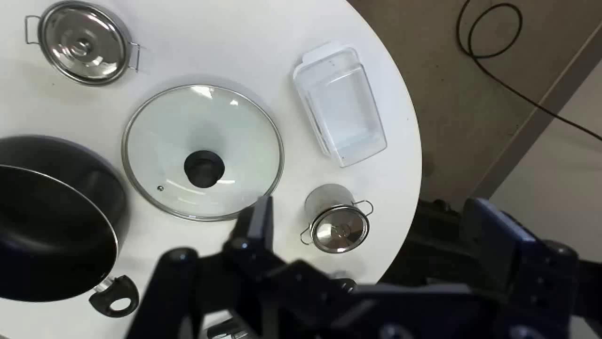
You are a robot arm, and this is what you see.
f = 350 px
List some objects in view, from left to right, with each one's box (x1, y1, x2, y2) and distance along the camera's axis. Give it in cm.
- black cooking pot: [0, 136, 139, 317]; 54.1 cm
- glass pot lid: [38, 1, 130, 85]; 40.9 cm
- glass pot lid: [122, 85, 284, 221]; 49.6 cm
- clear plastic container: [293, 43, 387, 168]; 46.4 cm
- small stainless steel pot: [300, 184, 374, 253]; 52.7 cm
- glass pot lid: [311, 205, 369, 253]; 53.2 cm

